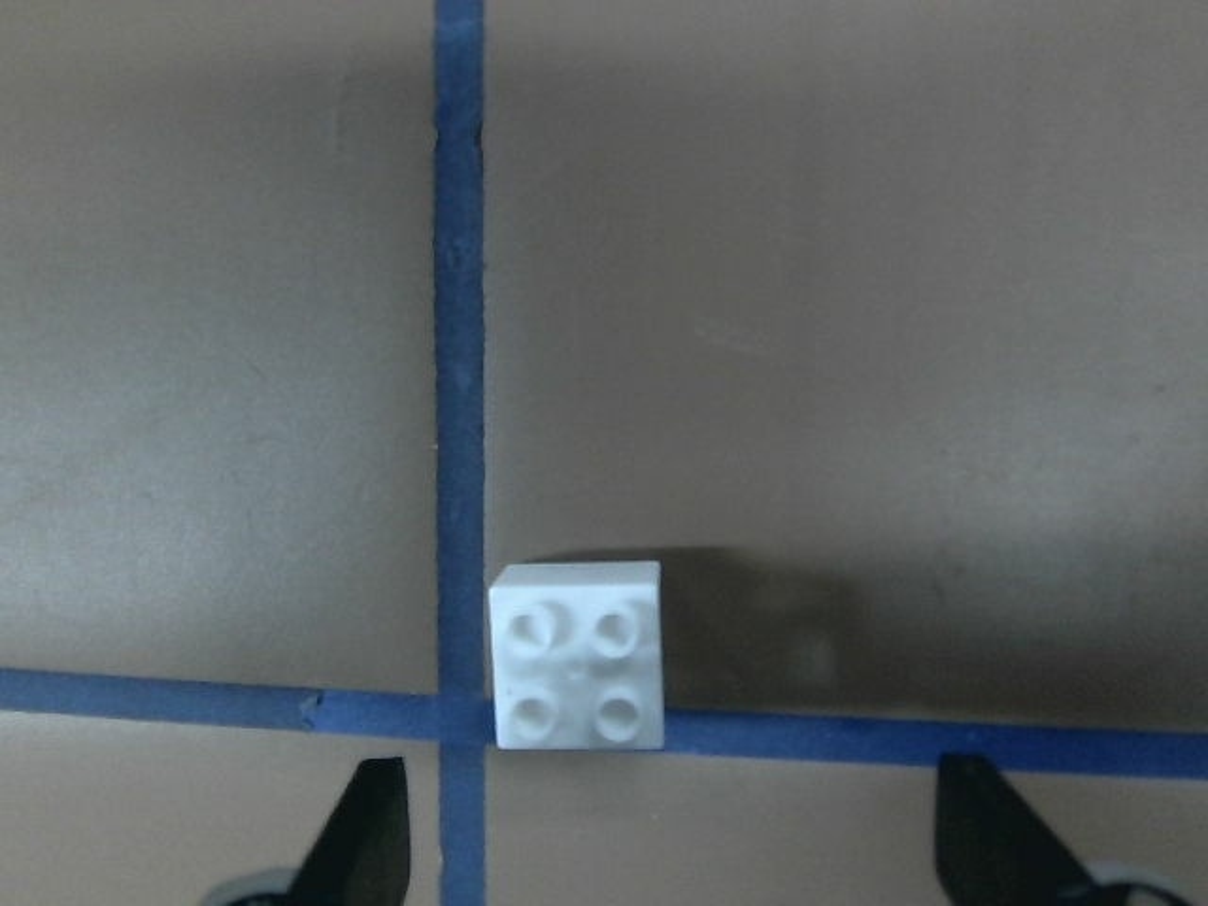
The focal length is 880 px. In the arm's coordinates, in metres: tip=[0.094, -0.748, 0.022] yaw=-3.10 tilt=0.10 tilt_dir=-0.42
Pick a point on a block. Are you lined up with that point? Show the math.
Block: at (576, 640)
Going straight down, the gripper lands at: (679, 717)
Error right in the image ~ -0.018 m
Error up in the image ~ 0.023 m
Image right, in the arm's axes = (cos(yaw), sin(yaw)) = (cos(-3.10), sin(-3.10)) = (-0.999, -0.042)
Image up, in the arm's axes = (-sin(yaw), cos(yaw)) = (0.042, -0.999)
Move = error right * image right + error up * image up = -0.018 * (-0.999, -0.042) + 0.023 * (0.042, -0.999) = (0.019, -0.022) m
Target = tip + move = (0.094, -0.748) + (0.019, -0.022) = (0.113, -0.770) m
Length of the move = sqrt(0.019**2 + (-0.022)**2) = 0.029 m
Lined up (within 0.02 m)? 0.029 >= 0.02, so no
